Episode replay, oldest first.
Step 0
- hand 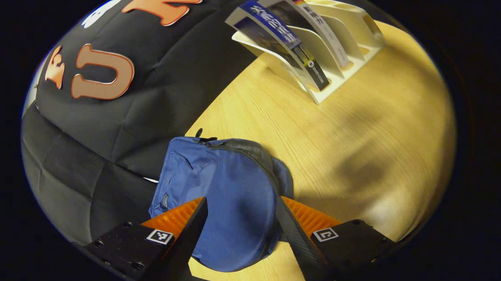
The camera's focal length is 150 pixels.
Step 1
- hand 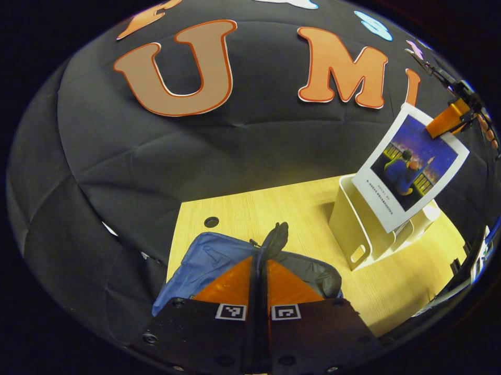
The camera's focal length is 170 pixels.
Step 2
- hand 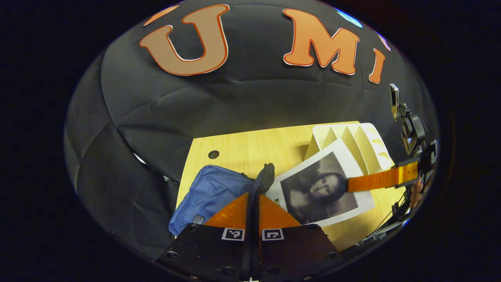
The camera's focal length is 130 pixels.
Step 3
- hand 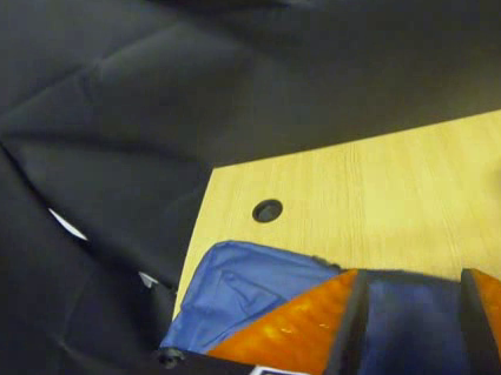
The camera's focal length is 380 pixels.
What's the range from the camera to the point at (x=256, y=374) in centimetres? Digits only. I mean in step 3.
8.2
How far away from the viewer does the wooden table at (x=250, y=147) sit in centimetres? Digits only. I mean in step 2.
59.5
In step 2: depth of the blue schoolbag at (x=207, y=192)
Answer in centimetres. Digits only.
32.6
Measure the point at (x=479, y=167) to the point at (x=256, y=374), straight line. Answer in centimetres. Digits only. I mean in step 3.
55.5
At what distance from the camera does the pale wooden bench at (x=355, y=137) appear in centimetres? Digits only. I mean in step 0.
18.1
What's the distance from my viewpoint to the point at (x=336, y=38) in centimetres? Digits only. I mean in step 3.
47.1
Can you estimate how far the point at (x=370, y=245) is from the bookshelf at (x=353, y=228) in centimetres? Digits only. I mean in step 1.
8.2
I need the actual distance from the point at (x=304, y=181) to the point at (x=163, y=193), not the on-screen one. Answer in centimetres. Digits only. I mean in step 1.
58.2
